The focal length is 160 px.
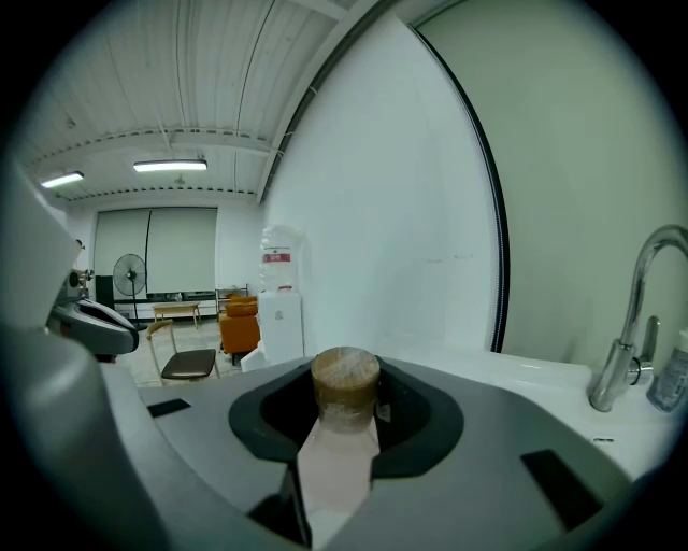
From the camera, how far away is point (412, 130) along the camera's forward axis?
15.08 inches

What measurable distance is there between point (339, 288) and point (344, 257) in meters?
0.144

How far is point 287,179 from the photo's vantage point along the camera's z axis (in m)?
1.637

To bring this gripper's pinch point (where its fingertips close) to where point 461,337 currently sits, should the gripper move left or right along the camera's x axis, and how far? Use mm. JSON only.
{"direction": "right", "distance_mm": 264}

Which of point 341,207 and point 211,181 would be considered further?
point 211,181

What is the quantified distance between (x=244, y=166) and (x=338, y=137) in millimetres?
2637

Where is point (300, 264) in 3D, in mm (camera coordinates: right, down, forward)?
(-326, -73, 1149)

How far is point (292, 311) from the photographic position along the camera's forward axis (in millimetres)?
1088

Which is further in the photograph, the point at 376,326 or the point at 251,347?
the point at 251,347

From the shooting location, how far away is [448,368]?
12.24 inches

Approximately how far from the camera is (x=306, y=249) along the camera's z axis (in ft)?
3.456

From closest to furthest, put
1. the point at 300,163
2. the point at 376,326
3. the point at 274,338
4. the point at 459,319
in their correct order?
1. the point at 459,319
2. the point at 376,326
3. the point at 274,338
4. the point at 300,163

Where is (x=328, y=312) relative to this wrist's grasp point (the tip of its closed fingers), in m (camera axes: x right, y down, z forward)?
(-0.080, 0.143, 0.706)

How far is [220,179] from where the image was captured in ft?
8.371

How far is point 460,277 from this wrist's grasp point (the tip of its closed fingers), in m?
0.333

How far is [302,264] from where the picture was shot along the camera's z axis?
1116 millimetres

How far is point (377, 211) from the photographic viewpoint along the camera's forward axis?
0.521 meters

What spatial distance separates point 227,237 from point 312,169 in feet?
10.745

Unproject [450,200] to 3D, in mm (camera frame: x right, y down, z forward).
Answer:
(246, -172, 322)

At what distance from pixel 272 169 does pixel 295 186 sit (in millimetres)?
1676

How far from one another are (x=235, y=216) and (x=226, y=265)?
1.149 metres

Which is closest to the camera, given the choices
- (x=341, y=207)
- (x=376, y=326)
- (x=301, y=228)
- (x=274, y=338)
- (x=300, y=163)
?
(x=376, y=326)

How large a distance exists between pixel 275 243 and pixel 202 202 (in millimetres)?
3661

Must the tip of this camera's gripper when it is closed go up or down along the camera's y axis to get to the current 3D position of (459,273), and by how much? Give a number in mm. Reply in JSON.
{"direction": "up", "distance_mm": 54}

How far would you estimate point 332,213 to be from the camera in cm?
77.6

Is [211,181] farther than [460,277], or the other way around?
[211,181]

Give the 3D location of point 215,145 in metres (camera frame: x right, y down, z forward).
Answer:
(-1.760, -1.741, 1.495)
